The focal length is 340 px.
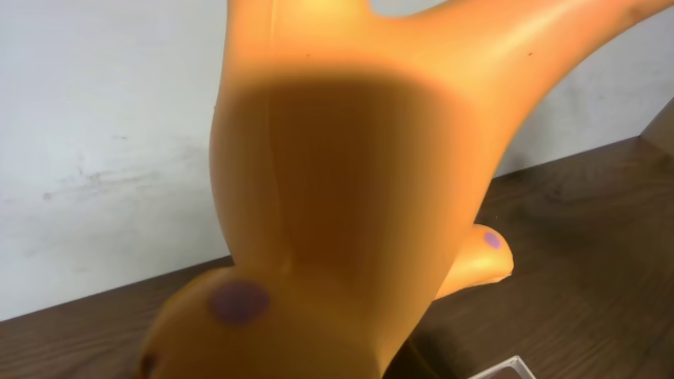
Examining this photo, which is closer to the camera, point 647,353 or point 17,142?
point 17,142

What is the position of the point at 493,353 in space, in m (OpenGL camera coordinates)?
(0.167, -0.178, -0.371)

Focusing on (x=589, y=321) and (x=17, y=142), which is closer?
(x=17, y=142)

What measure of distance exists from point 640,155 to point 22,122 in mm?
988

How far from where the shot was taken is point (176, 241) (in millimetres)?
356

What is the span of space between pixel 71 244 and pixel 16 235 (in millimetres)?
38

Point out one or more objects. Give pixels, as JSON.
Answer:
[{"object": "container", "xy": [503, 370]}]

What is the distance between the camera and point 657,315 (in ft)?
1.415

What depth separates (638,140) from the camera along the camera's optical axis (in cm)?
76.8

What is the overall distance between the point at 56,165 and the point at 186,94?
0.110 meters

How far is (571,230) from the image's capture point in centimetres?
52.8

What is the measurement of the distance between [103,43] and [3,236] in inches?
7.27

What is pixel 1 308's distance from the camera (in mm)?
318

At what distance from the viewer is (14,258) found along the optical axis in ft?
0.946

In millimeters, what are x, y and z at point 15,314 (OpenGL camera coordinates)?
(-316, -120, -330)

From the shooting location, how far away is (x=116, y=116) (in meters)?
0.248

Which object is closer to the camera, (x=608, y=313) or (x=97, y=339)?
(x=97, y=339)

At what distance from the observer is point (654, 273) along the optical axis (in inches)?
19.00
